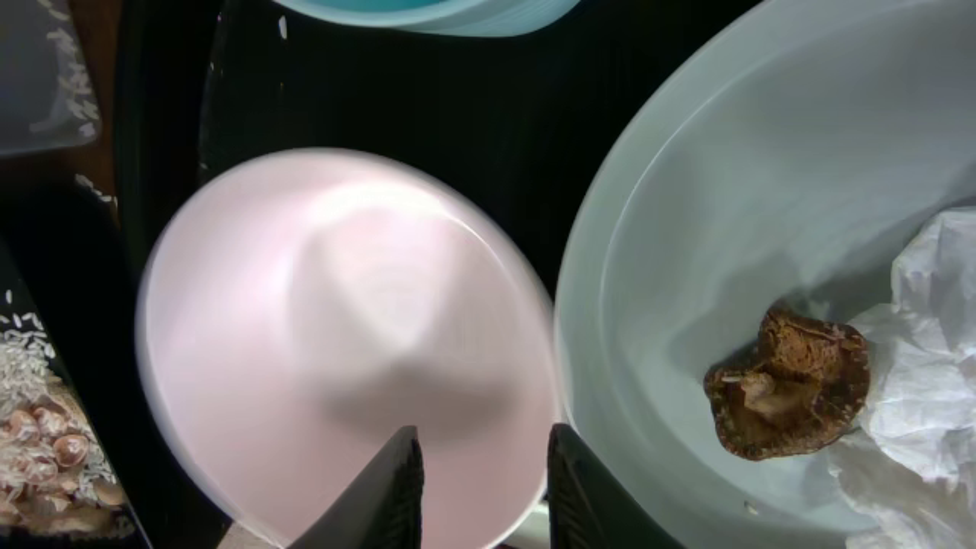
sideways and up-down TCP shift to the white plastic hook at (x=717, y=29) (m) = Not in this picture.
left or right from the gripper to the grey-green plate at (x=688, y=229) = right
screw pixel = No screw in this image.
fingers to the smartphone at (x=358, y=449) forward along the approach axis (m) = No smartphone visible.
